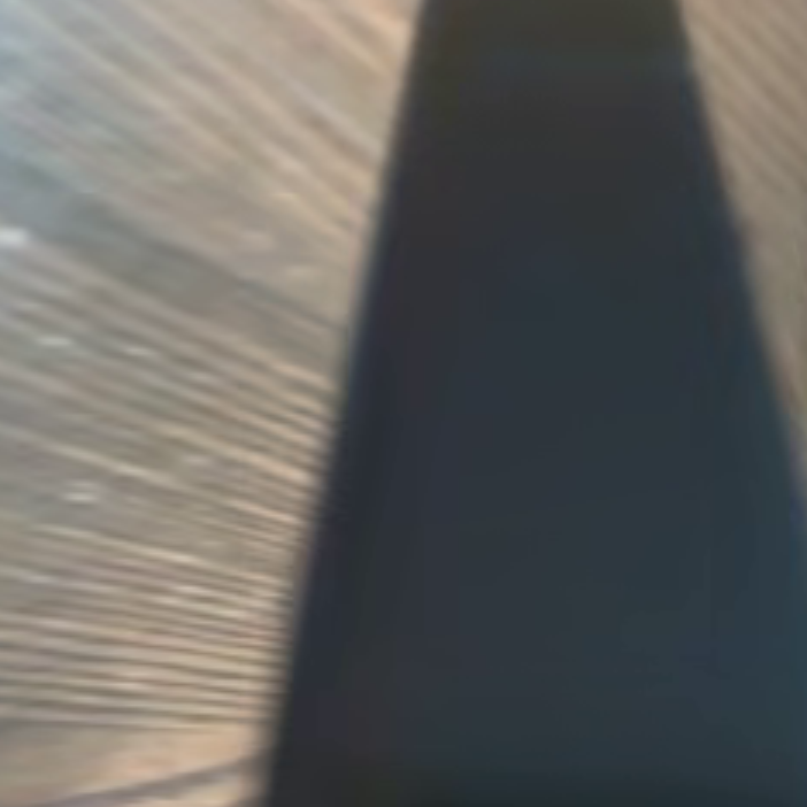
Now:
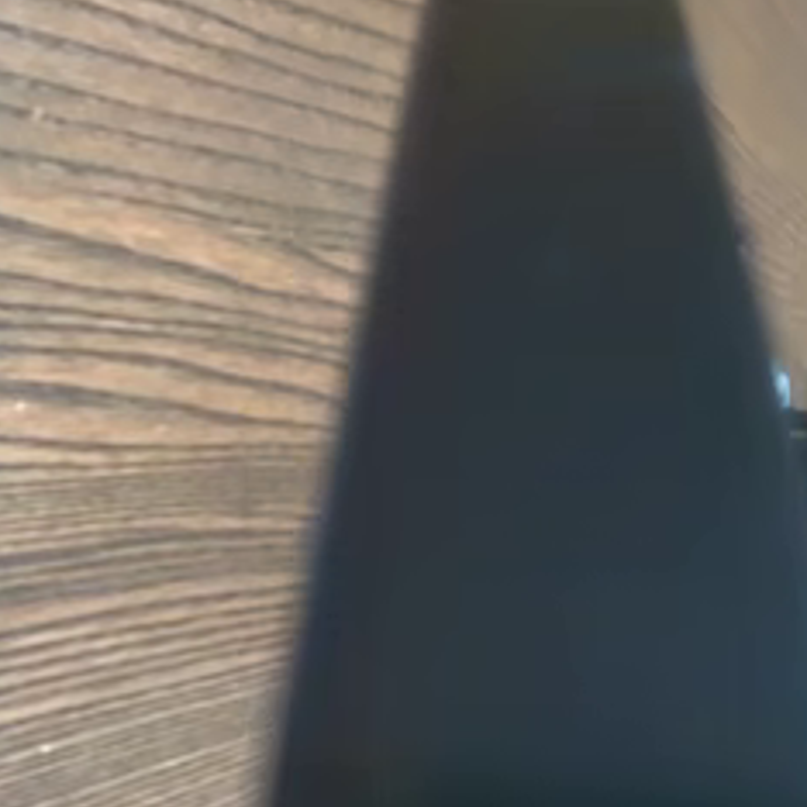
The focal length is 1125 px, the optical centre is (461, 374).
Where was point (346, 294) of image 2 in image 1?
hidden
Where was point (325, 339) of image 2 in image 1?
hidden
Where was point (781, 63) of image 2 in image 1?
out of view
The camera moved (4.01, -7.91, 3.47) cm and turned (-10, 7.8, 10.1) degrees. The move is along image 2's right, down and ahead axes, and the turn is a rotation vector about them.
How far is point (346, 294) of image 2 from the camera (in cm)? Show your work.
Match in image 1: hidden, so can't triangulate
Estimated depth: about 31.3 cm
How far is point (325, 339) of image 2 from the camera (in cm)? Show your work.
Match in image 1: hidden, so can't triangulate
Estimated depth: about 30.7 cm
